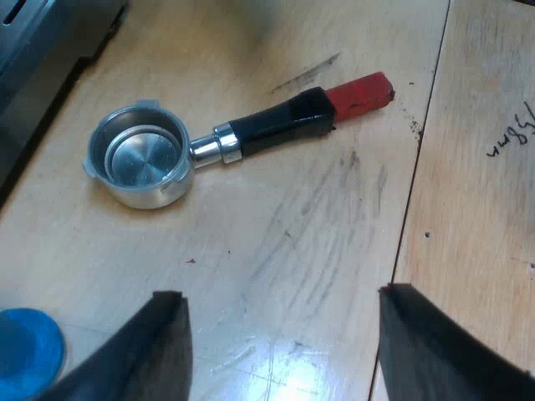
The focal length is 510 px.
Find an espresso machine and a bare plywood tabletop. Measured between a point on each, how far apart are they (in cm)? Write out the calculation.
Espresso machine: at (33, 42), depth ≈ 31.0 cm
Bare plywood tabletop: at (318, 251), depth ≈ 32.2 cm
Difference across the image ≈ 21.6 cm
Depth difference = 32.2 - 31.0 = 1.2 cm
Distance = √(difference across the image² + depth difference²) = √(21.6² + 1.2²) = 21.6 cm
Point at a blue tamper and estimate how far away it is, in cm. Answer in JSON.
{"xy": [25, 351], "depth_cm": 25.6}
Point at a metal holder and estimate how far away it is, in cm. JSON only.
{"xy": [234, 138], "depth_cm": 32.7}
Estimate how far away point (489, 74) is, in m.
0.397
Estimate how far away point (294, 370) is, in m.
0.288
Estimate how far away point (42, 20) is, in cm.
31.6
